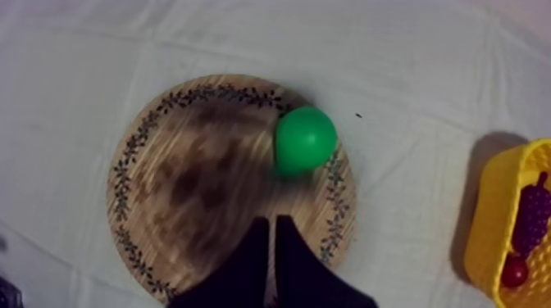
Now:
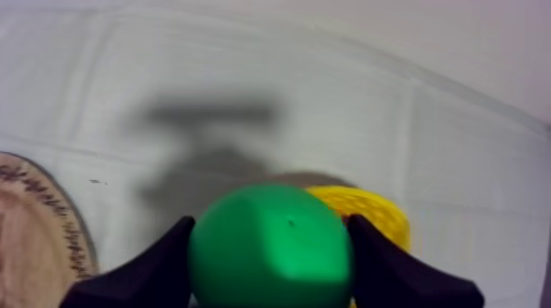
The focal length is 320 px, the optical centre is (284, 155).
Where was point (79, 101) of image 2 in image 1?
[341, 41]
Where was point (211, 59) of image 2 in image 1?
[451, 29]
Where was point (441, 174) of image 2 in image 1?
out of view
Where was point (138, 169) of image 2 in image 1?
[400, 111]
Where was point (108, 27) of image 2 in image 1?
out of view
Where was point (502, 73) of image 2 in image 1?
out of view
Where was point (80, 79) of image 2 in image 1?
[339, 22]
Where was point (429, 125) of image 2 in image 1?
out of view
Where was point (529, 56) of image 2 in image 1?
out of view
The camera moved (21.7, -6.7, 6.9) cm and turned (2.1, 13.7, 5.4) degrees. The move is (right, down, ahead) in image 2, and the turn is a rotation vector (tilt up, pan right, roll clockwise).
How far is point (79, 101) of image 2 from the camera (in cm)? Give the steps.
Match in image 1: (341, 41)
Lens distortion: too large to triangulate
Depth ≈ 33.0 cm
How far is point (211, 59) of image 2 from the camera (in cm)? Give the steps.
Match in image 1: (451, 29)
Lens distortion: too large to triangulate
Depth ≈ 38.0 cm
